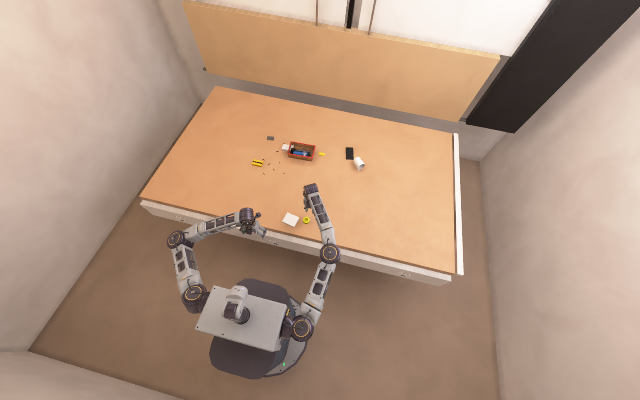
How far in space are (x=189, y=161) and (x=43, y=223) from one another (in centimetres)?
121.4

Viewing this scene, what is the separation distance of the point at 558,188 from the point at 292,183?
204.3cm

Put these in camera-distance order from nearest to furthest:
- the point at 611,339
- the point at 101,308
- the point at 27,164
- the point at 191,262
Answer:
the point at 191,262 → the point at 611,339 → the point at 27,164 → the point at 101,308

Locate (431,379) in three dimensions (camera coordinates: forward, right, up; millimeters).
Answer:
(2082, 914, -1472)

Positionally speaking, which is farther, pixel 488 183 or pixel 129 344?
pixel 488 183

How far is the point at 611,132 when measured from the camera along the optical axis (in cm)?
164.5

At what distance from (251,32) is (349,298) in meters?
2.447

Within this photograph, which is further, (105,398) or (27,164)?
(27,164)

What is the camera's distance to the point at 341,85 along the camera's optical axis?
2.289m

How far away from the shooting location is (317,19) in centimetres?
188.3

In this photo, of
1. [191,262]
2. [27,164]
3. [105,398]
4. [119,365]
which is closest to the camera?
[191,262]

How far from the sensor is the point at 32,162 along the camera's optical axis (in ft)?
5.943

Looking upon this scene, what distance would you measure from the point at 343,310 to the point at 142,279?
1.888 m

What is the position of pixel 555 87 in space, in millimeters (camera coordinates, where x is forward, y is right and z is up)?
(1893, 1755, 839)

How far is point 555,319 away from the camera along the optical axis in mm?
1730

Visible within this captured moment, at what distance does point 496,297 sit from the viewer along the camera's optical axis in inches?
92.60

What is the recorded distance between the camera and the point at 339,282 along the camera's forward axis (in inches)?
95.61

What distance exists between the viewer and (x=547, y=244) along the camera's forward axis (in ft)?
6.341

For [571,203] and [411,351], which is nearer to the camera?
[571,203]

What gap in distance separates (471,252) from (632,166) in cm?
139.3

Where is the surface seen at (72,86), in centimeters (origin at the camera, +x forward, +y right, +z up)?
(194.9, -190.0, 87.1)

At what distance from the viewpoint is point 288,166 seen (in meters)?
2.023

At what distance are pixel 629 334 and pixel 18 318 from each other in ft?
13.019
